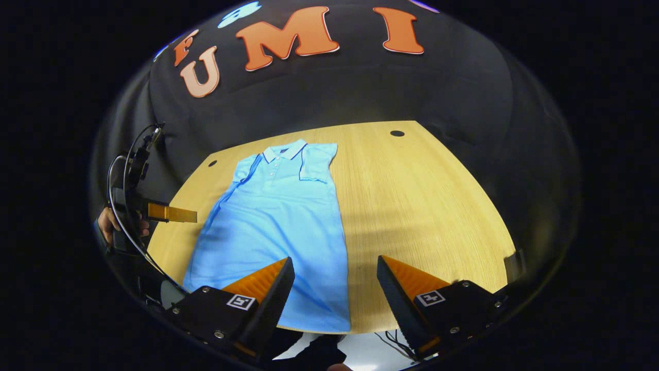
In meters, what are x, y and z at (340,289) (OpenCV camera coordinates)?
(0.014, 0.171, 0.208)

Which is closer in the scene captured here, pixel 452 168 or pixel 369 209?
pixel 369 209

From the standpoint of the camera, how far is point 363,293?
7.85 inches

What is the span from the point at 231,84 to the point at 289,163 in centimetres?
47.4

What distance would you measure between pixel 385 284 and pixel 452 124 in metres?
0.74

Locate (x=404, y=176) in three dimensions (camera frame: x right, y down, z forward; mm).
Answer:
(178, -35, 371)

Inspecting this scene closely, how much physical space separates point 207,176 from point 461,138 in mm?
1118

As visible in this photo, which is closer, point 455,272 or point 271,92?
point 455,272

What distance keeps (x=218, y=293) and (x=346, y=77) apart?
26.11 inches

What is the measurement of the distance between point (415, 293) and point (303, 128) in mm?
717

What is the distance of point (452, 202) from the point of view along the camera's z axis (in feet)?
0.94

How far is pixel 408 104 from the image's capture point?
1.729 ft

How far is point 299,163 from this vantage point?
481 mm

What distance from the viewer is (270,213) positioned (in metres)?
0.35

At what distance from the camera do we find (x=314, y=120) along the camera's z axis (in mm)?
629

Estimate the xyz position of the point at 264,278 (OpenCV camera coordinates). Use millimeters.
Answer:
(-50, 76, 101)

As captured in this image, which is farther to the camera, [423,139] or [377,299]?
[423,139]

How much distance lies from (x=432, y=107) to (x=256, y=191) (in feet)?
2.42

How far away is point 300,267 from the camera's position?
243mm

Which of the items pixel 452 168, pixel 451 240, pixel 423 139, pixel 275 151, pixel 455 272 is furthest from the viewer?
pixel 275 151

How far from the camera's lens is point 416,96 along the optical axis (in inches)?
19.00

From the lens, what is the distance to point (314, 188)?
0.39m

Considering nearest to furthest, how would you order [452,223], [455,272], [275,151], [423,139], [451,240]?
[455,272]
[451,240]
[452,223]
[423,139]
[275,151]
